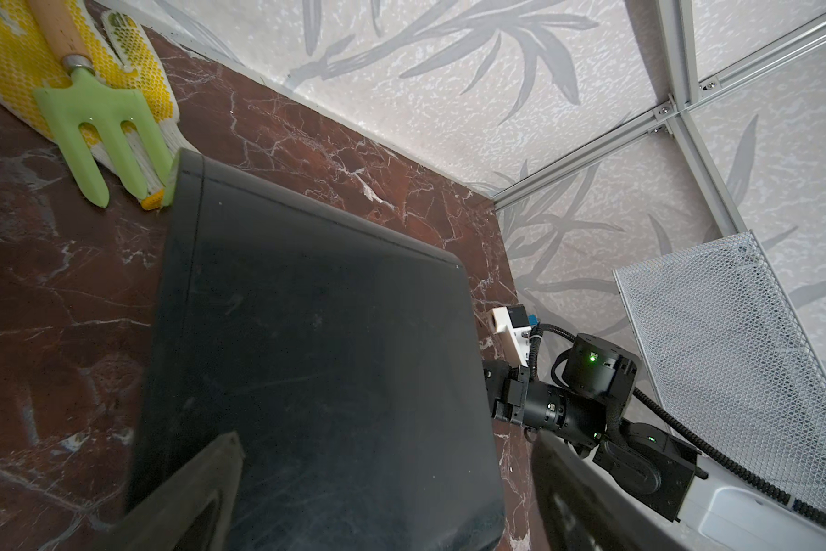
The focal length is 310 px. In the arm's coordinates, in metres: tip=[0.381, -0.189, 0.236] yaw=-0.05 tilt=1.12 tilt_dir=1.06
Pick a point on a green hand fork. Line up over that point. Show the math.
Green hand fork: pixel (90, 102)
Where the gripper would land: (320, 447)
Offset right in the picture ≈ -0.137 m
Offset up in the picture ≈ 0.229 m
Picture right, in the arm's axes = (cos(yaw), sin(yaw)) = (cos(-0.05), sin(-0.05)) = (0.999, -0.050)
Picture up, in the arm's axes = (-sin(yaw), cos(yaw)) = (0.050, 0.999)
Move = offset right × picture right + offset up × picture up = -0.137 × (0.999, -0.050) + 0.229 × (0.050, 0.999) = (-0.125, 0.236) m
Target = tip + move = (0.381, -0.189) + (-0.125, 0.236) = (0.256, 0.047) m
Length of the move = √((-0.125)² + 0.236²) = 0.267 m
Lined up already (within 0.02 m)? 0.267 ≥ 0.02, so no
